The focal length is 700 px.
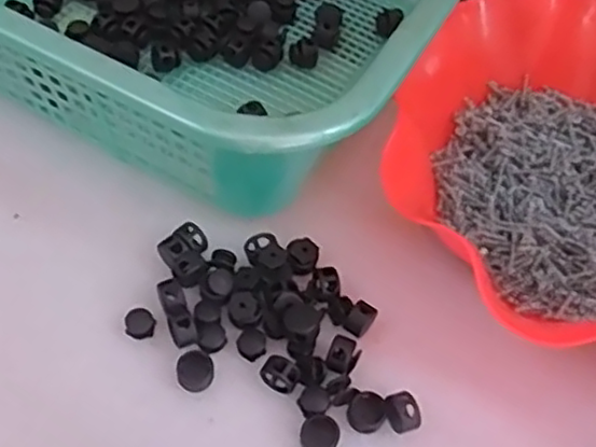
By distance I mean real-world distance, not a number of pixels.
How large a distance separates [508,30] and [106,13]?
9.45 inches

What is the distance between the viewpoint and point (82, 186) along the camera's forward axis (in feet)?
1.234

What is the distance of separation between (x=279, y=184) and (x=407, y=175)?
64 millimetres

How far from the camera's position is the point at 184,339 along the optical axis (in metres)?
0.322

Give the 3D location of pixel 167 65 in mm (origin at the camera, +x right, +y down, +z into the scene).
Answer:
(-78, -95, 421)

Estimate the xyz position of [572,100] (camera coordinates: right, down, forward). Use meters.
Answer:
(0.159, -0.071, 0.418)

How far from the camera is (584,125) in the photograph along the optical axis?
408mm

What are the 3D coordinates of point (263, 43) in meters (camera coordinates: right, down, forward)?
(-0.021, -0.110, 0.433)

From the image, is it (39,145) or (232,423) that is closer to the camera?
(232,423)

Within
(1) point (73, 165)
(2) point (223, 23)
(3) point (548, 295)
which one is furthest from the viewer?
(2) point (223, 23)

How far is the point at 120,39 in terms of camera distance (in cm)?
42.3

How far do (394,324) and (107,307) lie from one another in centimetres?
14.1

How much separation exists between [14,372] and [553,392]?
0.249m

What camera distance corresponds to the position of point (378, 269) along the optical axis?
0.363 meters

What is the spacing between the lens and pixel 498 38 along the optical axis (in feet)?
1.366

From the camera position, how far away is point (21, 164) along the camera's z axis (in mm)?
383

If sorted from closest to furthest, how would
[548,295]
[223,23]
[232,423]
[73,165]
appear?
[232,423] < [548,295] < [73,165] < [223,23]

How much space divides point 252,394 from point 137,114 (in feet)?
0.457

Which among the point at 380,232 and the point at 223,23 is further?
the point at 223,23

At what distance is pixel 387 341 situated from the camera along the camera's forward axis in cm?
33.9

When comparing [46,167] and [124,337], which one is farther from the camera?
[46,167]

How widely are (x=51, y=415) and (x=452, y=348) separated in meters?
0.189

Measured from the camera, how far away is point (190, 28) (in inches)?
17.00
